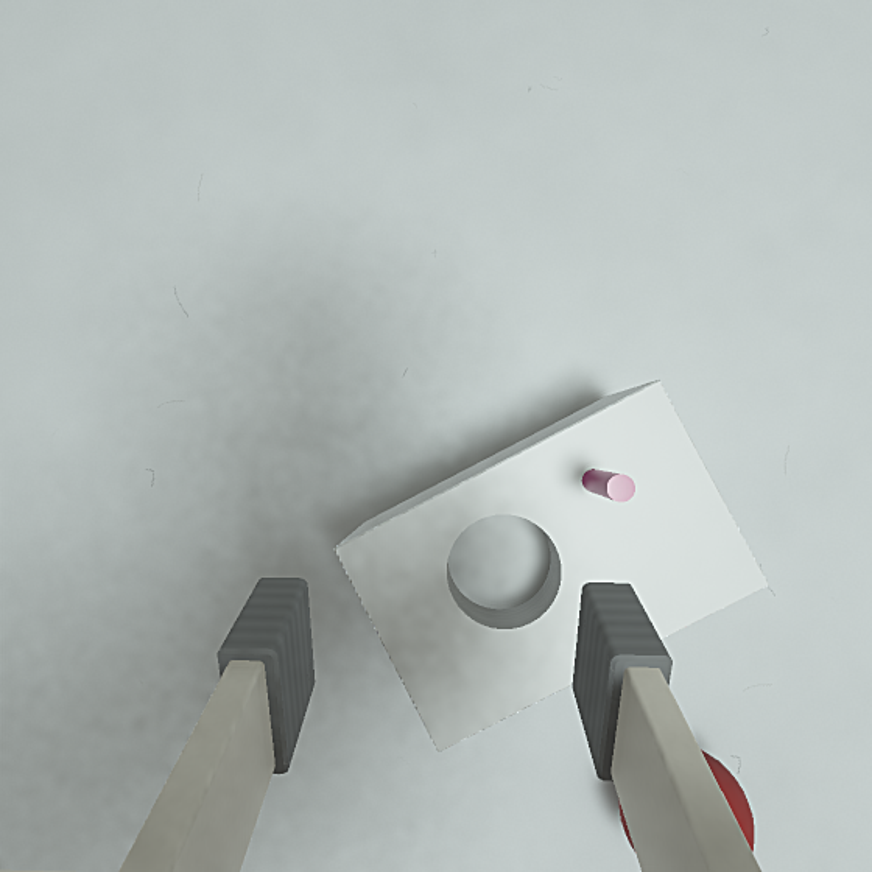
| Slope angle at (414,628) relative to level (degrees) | 0° |
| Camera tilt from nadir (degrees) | 2° |
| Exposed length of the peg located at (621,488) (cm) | 2.8 cm |
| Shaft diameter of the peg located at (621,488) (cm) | 0.7 cm |
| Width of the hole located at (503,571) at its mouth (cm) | 3.3 cm |
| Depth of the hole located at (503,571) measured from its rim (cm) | 2.0 cm |
